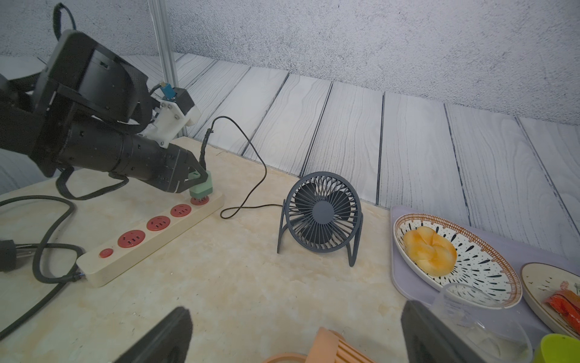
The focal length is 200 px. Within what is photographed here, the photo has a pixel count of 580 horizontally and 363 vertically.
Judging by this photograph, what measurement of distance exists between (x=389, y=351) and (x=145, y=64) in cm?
91.6

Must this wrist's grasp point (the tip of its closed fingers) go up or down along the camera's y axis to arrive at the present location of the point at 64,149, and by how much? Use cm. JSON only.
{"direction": "up", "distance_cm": 9.4}

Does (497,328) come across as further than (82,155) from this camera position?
Yes

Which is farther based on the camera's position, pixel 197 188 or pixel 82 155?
pixel 197 188

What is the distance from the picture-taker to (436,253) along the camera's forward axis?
356 mm

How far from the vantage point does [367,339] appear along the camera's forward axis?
27.5 centimetres

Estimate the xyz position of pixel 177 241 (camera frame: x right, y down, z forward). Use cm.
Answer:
(-19.9, 8.0, 36.8)

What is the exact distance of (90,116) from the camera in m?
0.22

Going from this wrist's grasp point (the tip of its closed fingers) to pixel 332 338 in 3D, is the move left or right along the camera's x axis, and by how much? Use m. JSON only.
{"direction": "right", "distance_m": 0.035}

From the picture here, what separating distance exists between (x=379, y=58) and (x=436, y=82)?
0.17 metres

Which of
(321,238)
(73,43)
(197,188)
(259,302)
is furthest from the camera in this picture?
(197,188)

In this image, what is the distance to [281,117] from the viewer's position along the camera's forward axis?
61.0 centimetres

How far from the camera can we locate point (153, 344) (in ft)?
0.24

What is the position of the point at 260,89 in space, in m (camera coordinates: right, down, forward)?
(-0.082, -0.295, 0.617)

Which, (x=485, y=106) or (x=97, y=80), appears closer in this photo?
(x=97, y=80)

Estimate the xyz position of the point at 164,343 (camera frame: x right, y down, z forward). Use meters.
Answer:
(-0.046, 0.052, 0.076)

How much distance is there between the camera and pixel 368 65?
1.975 ft

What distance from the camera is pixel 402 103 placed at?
550 mm

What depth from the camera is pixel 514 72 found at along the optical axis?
499mm

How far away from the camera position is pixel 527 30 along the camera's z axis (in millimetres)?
447

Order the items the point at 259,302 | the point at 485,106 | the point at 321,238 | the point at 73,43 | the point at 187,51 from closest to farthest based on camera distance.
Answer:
1. the point at 73,43
2. the point at 259,302
3. the point at 321,238
4. the point at 485,106
5. the point at 187,51

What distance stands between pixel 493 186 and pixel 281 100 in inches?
22.06

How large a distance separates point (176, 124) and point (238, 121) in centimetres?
38.4

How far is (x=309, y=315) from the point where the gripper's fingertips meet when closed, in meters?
0.23

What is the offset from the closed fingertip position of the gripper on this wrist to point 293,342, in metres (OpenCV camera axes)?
(0.007, 0.129, 0.167)

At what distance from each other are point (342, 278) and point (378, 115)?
404 mm

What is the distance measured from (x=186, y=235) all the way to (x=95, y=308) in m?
0.15
